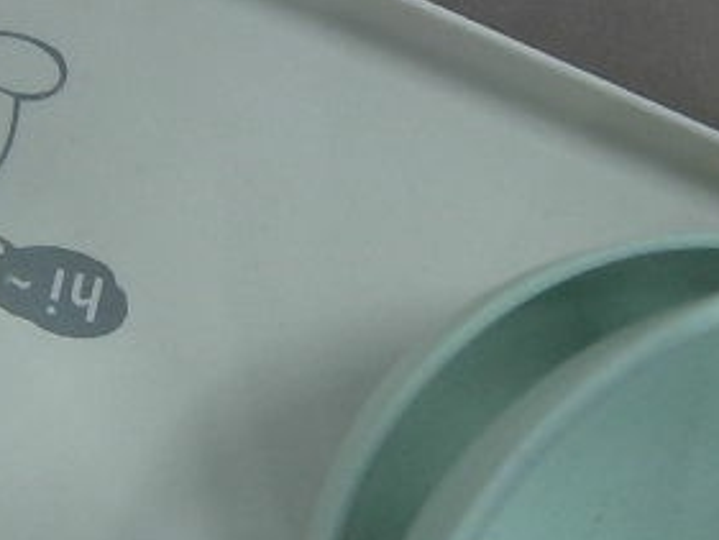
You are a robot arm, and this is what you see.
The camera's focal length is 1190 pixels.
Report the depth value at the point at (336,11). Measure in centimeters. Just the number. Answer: 23.9
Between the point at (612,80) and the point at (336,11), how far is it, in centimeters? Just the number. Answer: 6.5
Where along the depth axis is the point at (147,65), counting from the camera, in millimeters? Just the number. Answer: 231
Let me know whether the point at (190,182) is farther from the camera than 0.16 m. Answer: Yes
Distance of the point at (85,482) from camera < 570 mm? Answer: Yes
